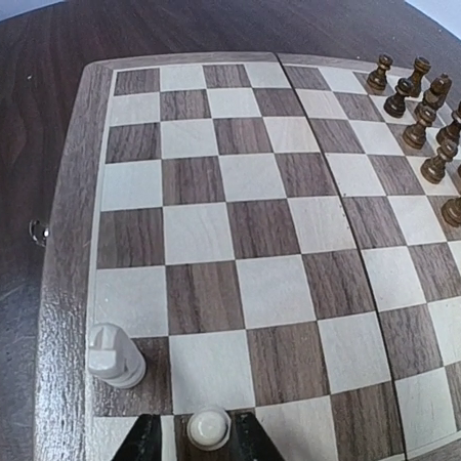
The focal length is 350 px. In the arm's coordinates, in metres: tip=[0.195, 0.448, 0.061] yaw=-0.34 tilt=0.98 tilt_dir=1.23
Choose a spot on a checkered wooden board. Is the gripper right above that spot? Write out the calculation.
Checkered wooden board: at (278, 256)
Where the gripper would land: (196, 431)
Gap right in the picture ≈ 0.037 m
Gap up in the picture ≈ 0.070 m
Picture right, in the arm's axes = (cos(yaw), sin(yaw)) = (cos(-0.34), sin(-0.34)) = (0.943, -0.333)
Picture up, in the arm's axes = (-sin(yaw), cos(yaw)) = (0.333, 0.943)
Move = gap right × picture right + gap up × picture up = 0.037 × (0.943, -0.333) + 0.070 × (0.333, 0.943) = (0.058, 0.054) m
New position = tip + move = (0.195, 0.448) + (0.058, 0.054) = (0.253, 0.502) m
Length of the move = √(0.058² + 0.054²) = 0.079 m
Lined up (within 0.02 m)? 0.079 ≥ 0.02, so no
